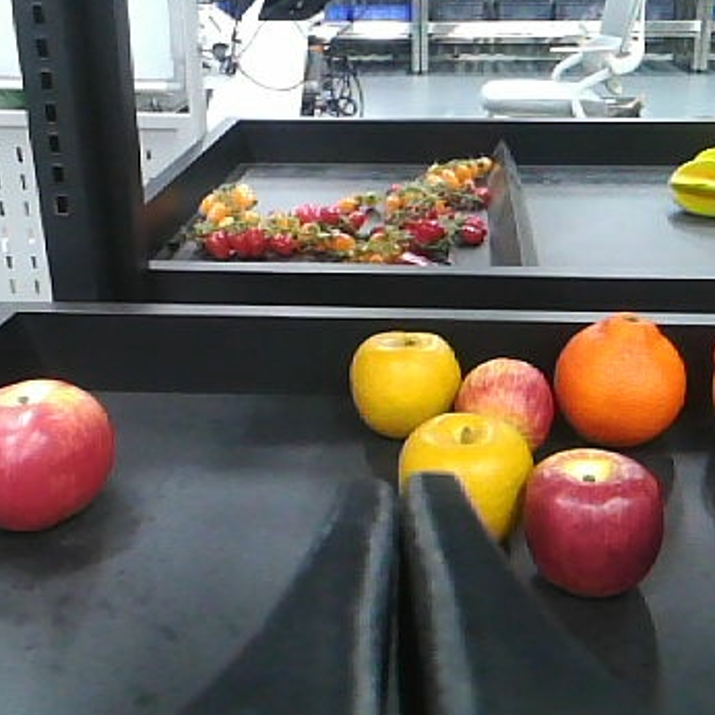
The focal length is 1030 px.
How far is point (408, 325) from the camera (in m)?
0.811
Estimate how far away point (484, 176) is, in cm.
144.6
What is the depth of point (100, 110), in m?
0.834
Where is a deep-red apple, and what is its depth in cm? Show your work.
Location: (34, 441)
Edges: (11, 384), (57, 521)
Size in pixels = sqrt((57 - 11)^2 + (521 - 384)^2) = 145 px
Real size: about 9.0 cm
Distance = focal length * real size / size in pixels = 1030 * 9.0 / 145 = 63.9 cm
